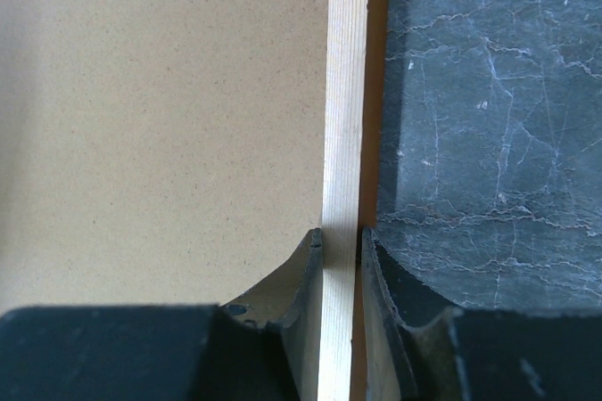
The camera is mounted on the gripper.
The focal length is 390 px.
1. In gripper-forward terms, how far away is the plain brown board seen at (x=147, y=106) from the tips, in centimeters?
7 cm.
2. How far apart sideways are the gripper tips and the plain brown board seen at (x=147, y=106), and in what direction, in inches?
Left 4 in.
